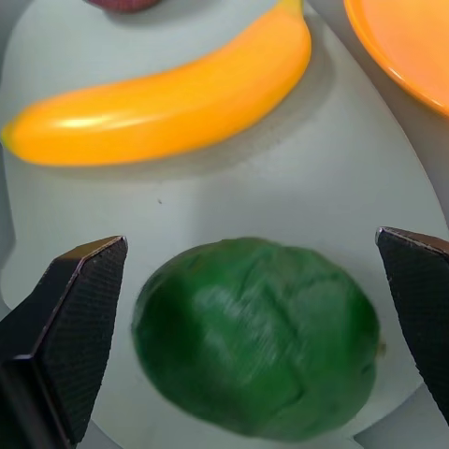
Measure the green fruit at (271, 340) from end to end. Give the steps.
Real size ≈ 6.2 cm
Opposite edges: (133, 311), (376, 363)
Apparent size = √((376 − 133)² + (363 − 311)²) = 249 px
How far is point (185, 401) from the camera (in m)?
0.087
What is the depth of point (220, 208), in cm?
15.0
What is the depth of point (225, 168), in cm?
15.7
